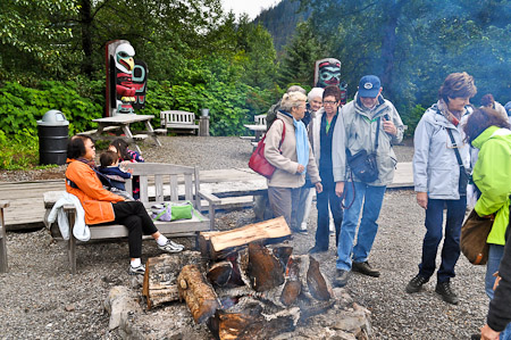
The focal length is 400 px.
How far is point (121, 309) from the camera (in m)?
2.775
